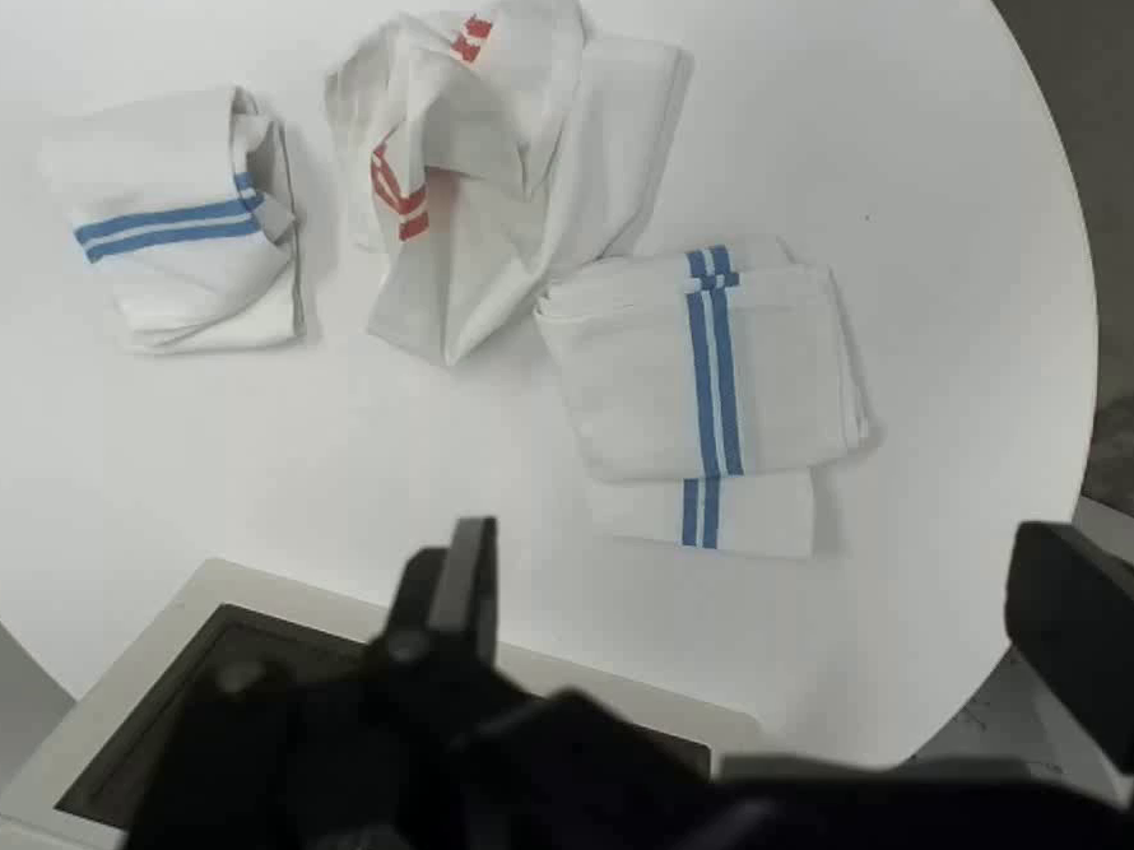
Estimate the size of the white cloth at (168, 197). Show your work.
Real size ≈ 16.6 cm
Opposite edges: (151, 100), (196, 350)
Apparent size = √((196 − 151)² + (350 − 100)²) = 254 px
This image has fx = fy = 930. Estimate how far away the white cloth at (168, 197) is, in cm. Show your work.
Distance from the camera = focal length × real size ÷ apparent size = 930 × 16.6 ÷ 254 = 60.8 cm
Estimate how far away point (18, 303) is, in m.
0.689
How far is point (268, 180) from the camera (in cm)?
59.8
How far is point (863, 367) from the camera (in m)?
0.605
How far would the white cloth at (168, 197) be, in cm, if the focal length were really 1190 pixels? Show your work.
Distance from the camera = focal length × real size ÷ apparent size = 1190 × 16.6 ÷ 254 = 77.8 cm
